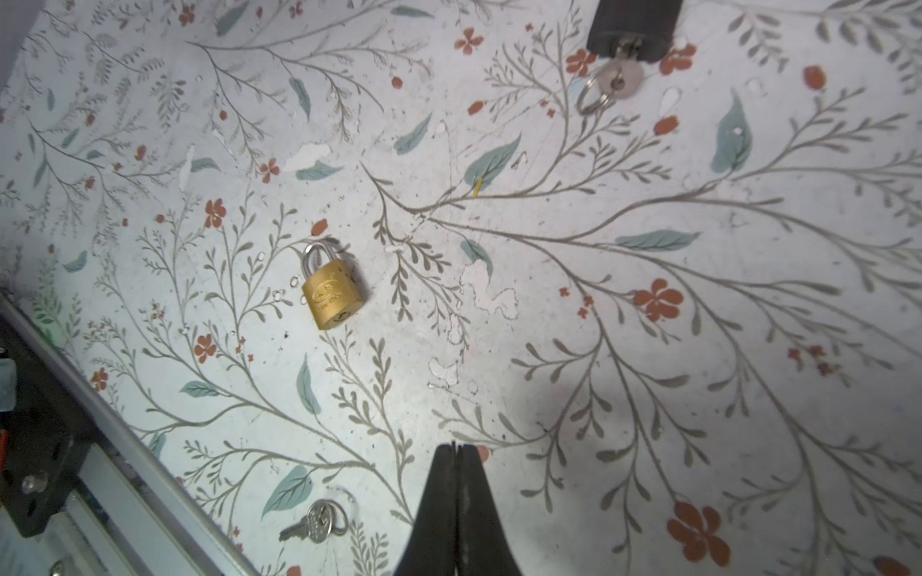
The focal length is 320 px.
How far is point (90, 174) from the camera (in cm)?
25.0
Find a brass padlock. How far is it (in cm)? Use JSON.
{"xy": [331, 291], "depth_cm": 15.3}
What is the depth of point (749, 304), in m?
0.11
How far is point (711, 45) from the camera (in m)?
0.13
